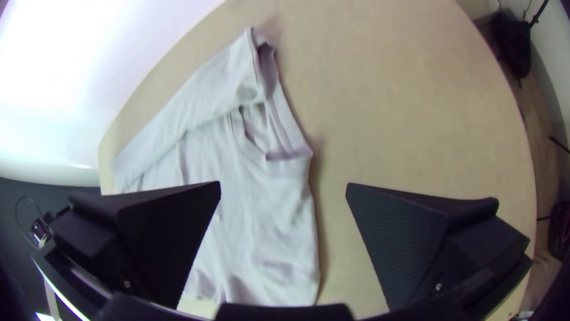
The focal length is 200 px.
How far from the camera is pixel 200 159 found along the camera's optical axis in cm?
30.6

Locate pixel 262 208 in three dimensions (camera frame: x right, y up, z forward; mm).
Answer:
(-28, -94, 249)

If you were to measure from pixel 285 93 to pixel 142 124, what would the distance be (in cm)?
39.1

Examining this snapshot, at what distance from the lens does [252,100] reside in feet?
0.860

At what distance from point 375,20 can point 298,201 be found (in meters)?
0.245

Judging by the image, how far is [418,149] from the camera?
179mm

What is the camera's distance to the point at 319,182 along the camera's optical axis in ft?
0.730

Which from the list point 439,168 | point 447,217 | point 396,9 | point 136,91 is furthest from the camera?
point 136,91

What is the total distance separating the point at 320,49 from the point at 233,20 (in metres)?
0.186

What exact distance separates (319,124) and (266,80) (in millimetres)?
94

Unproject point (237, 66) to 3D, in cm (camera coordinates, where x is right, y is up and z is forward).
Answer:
(-6.3, 9.4, 26.1)

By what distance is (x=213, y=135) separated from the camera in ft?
0.983

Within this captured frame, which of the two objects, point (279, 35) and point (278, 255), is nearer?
point (278, 255)

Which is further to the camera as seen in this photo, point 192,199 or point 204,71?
point 204,71

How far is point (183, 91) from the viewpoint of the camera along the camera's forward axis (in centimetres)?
31.6

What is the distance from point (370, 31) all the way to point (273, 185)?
22.7cm

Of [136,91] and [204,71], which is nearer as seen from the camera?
[204,71]

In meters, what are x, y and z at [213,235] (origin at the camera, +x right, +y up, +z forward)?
(-0.110, -0.156, 0.280)

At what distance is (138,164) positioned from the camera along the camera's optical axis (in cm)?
39.4

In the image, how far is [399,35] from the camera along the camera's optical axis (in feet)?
0.645

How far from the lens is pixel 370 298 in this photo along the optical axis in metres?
0.171

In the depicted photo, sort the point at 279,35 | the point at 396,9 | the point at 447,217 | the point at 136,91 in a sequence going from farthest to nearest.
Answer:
1. the point at 136,91
2. the point at 279,35
3. the point at 396,9
4. the point at 447,217

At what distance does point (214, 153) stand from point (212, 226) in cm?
11.5
